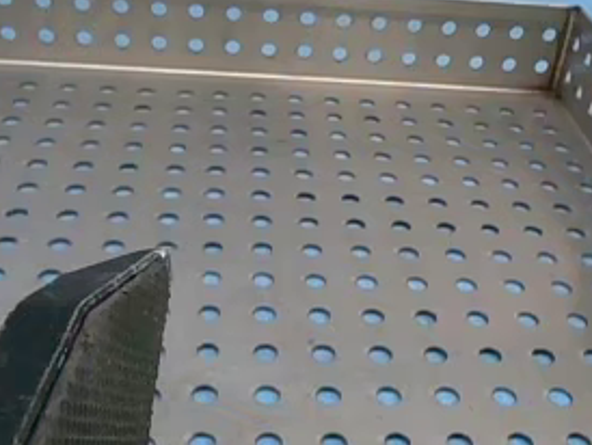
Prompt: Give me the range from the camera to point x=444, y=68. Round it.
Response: 0.37m.

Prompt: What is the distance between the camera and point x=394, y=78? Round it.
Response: 0.37m.

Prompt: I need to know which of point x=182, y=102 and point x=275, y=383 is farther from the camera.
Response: Point x=182, y=102.

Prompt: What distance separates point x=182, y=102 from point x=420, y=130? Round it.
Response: 0.09m.

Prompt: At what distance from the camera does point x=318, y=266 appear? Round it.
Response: 0.25m.

